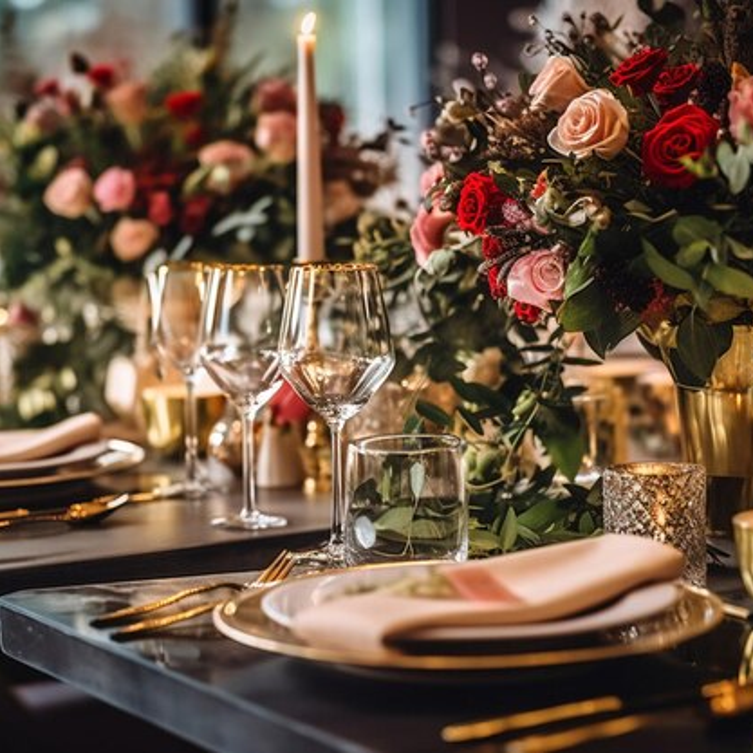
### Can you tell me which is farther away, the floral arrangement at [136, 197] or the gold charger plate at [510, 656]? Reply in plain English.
Between the floral arrangement at [136, 197] and the gold charger plate at [510, 656], the greater distance from the camera belongs to the floral arrangement.

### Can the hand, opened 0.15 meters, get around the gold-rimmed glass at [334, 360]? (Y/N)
Y

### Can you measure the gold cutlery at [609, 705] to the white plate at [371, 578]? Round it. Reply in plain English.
Going straight from the gold cutlery at [609, 705] to the white plate at [371, 578] covers 0.2 meters.

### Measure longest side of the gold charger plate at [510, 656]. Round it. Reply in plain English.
A ruler laid along the gold charger plate at [510, 656] would read about 0.3 meters.

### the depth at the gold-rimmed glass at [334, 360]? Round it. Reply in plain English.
The camera is separated from the gold-rimmed glass at [334, 360] by 1.9 meters.

